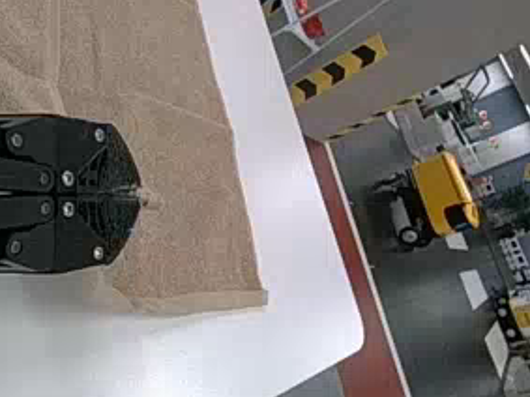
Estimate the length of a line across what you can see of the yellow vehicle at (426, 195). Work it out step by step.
Physical span ≈ 74.5 cm
Edges: (416, 163), (441, 236)
Span in pixels = sqrt((441 - 416)^2 + (236 - 163)^2) = 77 px
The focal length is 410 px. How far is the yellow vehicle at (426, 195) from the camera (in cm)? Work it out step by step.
Depth = focal length * physical span / span in pixels = 410 * 74.5 / 77 = 396.7 cm
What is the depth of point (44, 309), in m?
0.246
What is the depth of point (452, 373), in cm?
379.9
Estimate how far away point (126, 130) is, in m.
0.351
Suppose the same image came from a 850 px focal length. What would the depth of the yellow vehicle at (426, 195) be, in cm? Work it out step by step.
Depth = focal length * physical span / span in pixels = 850 * 74.5 / 77 = 822.4 cm
